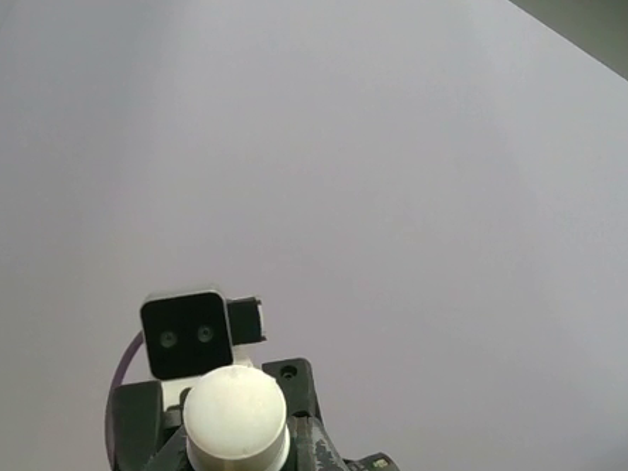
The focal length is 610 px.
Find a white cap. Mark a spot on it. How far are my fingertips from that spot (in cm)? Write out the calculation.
Where the fingertips would meet: pixel (254, 428), depth ≈ 14.8 cm
White cap: pixel (235, 408), depth ≈ 10.5 cm
Ahead = object depth - fingertip depth = 10.5 - 14.8 = -4.3 cm
Right of the fingertips ≈ -0.1 cm
Down from the fingertips ≈ -1.0 cm
Total distance = sqrt(ahead^2 + right^2 + down^2) = sqrt((-4.3)^2 + (-0.1)^2 + (-1.0)^2) = 4.4 cm
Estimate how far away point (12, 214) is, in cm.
71.8
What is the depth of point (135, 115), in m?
0.700
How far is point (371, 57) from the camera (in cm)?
68.2
